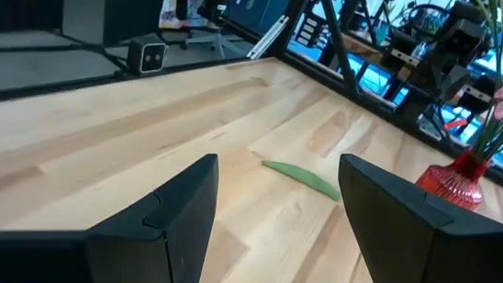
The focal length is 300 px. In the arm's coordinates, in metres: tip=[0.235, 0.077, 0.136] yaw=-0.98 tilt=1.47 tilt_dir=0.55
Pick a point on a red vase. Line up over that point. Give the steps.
Red vase: at (450, 181)
Where the gripper would land: below the picture
Error right in the picture ≈ 0.232 m
Error up in the picture ≈ 0.161 m
Picture right, in the arm's axes = (cos(yaw), sin(yaw)) = (cos(-0.98), sin(-0.98)) = (0.557, -0.830)
Picture up, in the arm's axes = (-sin(yaw), cos(yaw)) = (0.830, 0.557)
Move = error right × picture right + error up × picture up = 0.232 × (0.557, -0.830) + 0.161 × (0.830, 0.557) = (0.263, -0.103) m
New position = tip + move = (0.235, 0.077) + (0.263, -0.103) = (0.498, -0.026) m
Distance to move = √(0.263² + (-0.103)²) = 0.282 m
Lined up before moving (within 0.02 m)? 0.282 ≥ 0.02, so no
